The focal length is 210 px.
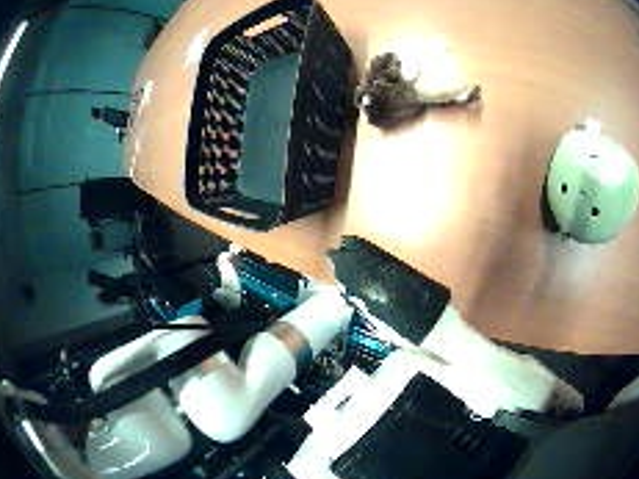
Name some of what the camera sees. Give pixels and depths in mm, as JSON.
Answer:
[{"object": "black slatted basket", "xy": [264, 109], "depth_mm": 400}]

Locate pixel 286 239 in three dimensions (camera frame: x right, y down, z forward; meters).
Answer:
(-0.071, 0.000, 0.441)

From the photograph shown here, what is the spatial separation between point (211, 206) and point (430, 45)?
44.1 cm

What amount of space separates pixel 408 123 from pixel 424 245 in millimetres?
185

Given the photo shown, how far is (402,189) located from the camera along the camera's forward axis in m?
0.292

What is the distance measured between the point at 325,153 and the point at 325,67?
124mm

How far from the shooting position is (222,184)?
45.5 cm

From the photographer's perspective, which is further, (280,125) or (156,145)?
(156,145)

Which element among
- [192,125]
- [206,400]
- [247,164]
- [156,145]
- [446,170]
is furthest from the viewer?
[156,145]

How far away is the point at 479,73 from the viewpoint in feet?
0.611

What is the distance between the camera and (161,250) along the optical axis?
330.9 cm

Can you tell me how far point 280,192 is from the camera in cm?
41.6

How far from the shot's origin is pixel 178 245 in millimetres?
2764

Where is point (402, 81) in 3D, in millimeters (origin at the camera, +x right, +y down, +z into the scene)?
(96, -185, 193)

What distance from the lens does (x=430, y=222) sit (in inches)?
10.99

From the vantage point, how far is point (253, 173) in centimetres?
45.0

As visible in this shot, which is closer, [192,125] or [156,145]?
[192,125]

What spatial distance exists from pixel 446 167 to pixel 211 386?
0.430 m
